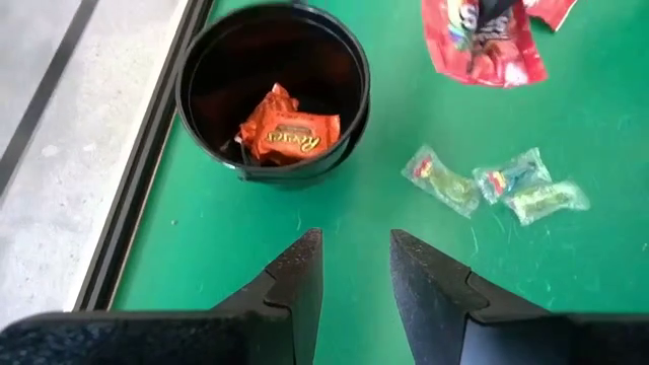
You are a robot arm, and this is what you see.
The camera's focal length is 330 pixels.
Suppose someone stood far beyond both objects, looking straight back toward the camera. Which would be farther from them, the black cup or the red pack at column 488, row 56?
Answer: The red pack
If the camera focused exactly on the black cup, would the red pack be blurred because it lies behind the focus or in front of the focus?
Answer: In front of the focus
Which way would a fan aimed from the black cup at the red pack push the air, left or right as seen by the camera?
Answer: Right
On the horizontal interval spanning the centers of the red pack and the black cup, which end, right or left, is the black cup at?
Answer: Left
